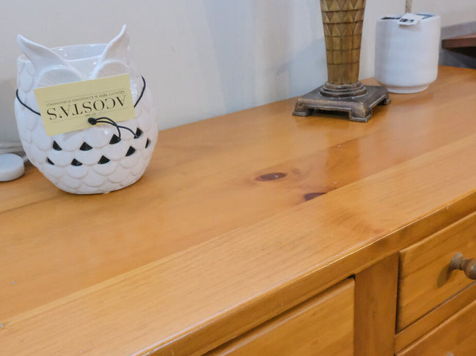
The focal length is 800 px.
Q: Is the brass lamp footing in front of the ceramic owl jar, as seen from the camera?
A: Nope.
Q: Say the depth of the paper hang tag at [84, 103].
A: 77.8 cm.
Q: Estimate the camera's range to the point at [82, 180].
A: 81.2 cm.
